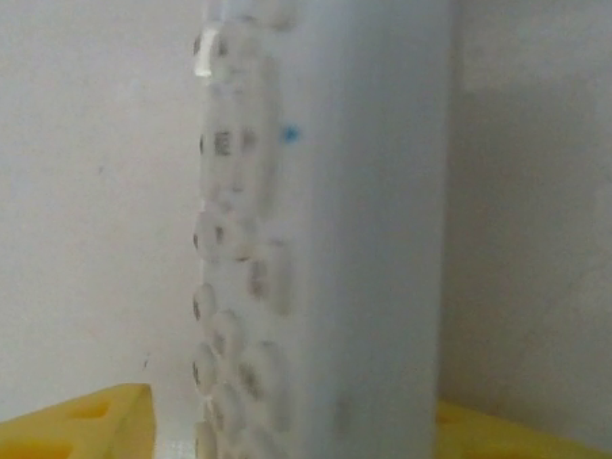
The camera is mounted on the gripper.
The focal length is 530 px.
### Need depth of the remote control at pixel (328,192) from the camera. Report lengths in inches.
2.1 in

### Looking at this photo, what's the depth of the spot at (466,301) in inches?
3.4 in

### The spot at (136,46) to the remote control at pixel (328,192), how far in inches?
2.6 in

